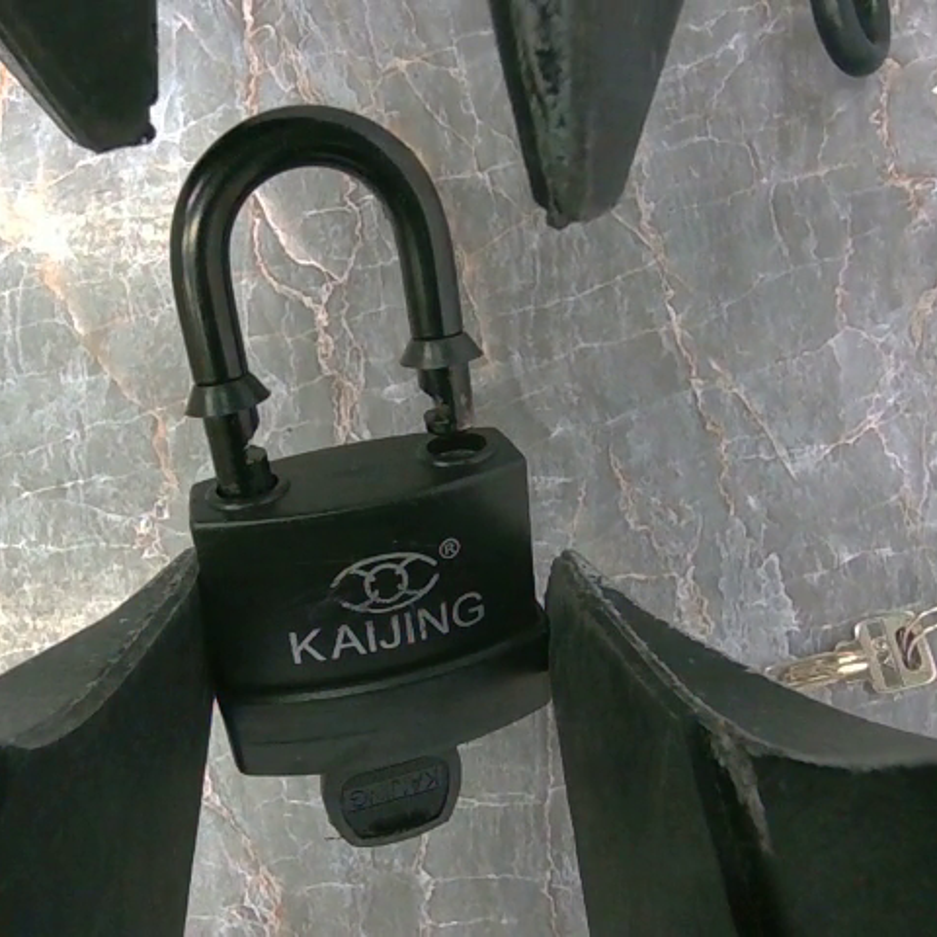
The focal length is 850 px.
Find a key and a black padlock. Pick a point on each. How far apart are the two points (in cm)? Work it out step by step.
Key: pixel (867, 658), depth ≈ 20.9 cm
Black padlock: pixel (362, 541), depth ≈ 12.6 cm
Difference in the image plane ≈ 12.8 cm
Depth difference = 20.9 - 12.6 = 8.3 cm
Straight-line distance = √(difference in the image plane² + depth difference²) = √(12.8² + 8.3²) = 15.3 cm
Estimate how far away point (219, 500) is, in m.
0.129
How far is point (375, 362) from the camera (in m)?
0.212
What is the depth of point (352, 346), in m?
0.212
